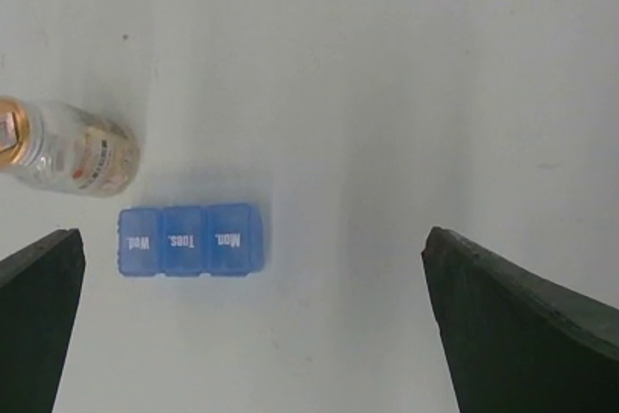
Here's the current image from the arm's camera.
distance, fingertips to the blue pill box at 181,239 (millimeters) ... 188
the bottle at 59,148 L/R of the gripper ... left
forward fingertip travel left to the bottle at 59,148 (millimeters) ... 129
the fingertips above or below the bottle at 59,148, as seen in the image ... below
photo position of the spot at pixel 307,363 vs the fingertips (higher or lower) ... lower
